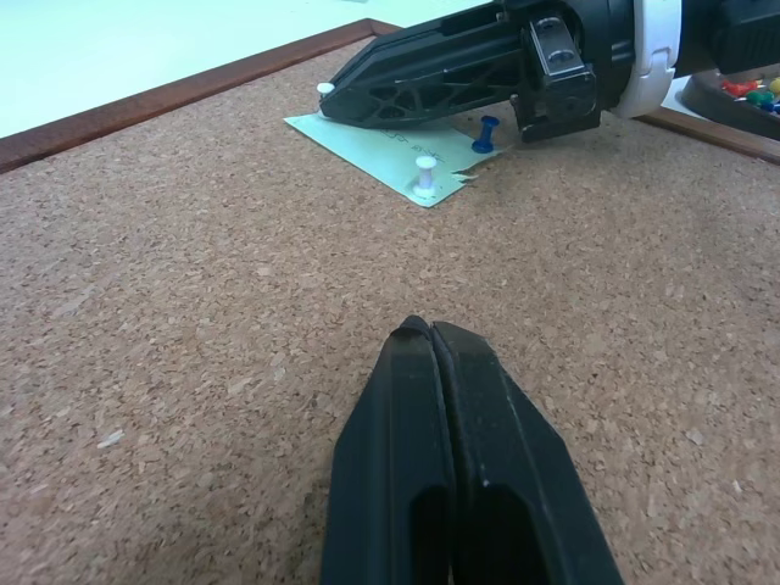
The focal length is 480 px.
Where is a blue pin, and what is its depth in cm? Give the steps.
Pixel: (488, 132)
Opposite edges: (482, 152), (488, 116)
Apparent size = √((488 − 482)² + (152 − 116)²) = 36 px
Real size ≈ 1.3 cm
Distance from the camera = focal length × real size / apparent size = 480 × 1.3 / 36 = 17.3 cm
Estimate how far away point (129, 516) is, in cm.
8.3
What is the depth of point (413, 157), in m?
0.175
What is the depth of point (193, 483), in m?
0.088
